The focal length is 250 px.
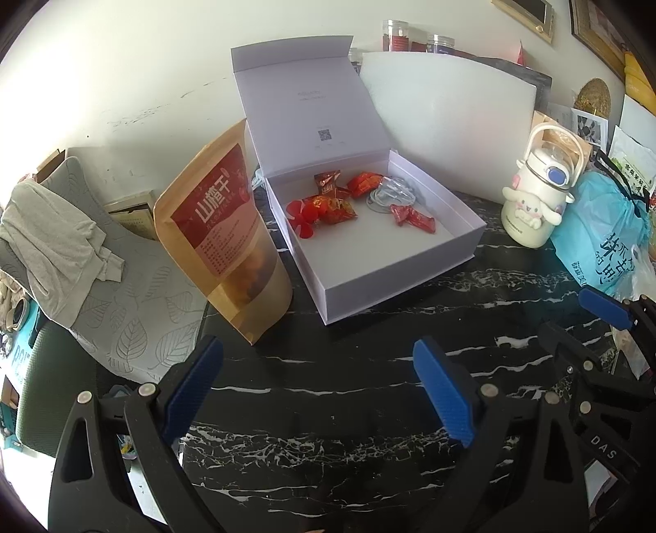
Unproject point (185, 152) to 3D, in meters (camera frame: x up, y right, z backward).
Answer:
(0.323, -0.393, -0.608)

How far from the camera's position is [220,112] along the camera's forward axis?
1.738ft

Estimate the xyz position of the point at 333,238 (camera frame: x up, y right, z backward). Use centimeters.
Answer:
(3.4, 1.8, -33.4)

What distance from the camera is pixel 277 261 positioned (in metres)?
0.246

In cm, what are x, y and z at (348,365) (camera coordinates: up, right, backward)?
(-9.6, 2.7, -22.5)

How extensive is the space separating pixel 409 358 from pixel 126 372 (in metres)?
0.687

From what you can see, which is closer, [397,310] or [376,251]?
[397,310]

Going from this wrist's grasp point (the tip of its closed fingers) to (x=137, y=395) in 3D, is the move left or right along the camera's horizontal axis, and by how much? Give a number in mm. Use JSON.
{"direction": "left", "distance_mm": 62}

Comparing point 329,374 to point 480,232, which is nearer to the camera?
point 329,374

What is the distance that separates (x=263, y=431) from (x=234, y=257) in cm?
15.5

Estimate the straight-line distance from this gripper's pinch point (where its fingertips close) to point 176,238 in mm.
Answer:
100

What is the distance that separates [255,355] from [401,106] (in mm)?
437

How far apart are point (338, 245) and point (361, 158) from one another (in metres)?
0.168

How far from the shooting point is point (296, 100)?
353 millimetres

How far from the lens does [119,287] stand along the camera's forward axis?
593 millimetres

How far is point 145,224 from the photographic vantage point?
0.751m

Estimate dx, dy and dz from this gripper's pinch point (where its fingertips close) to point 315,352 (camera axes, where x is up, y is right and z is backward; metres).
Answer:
(-0.052, -0.004, -0.105)

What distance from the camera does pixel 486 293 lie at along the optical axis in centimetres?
26.0

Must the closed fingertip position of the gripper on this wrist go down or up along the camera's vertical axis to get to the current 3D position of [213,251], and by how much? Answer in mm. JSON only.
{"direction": "up", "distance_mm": 43}

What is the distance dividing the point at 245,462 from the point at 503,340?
0.956 ft

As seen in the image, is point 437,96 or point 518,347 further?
point 437,96

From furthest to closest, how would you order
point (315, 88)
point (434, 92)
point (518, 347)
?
point (315, 88), point (434, 92), point (518, 347)

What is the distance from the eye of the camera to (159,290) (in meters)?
0.638

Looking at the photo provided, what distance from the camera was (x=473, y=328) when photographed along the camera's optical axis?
0.765 ft

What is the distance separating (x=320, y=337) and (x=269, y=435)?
110 millimetres

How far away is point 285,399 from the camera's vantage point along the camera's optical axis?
205 mm

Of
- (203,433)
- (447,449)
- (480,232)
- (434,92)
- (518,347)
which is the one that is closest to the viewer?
(447,449)
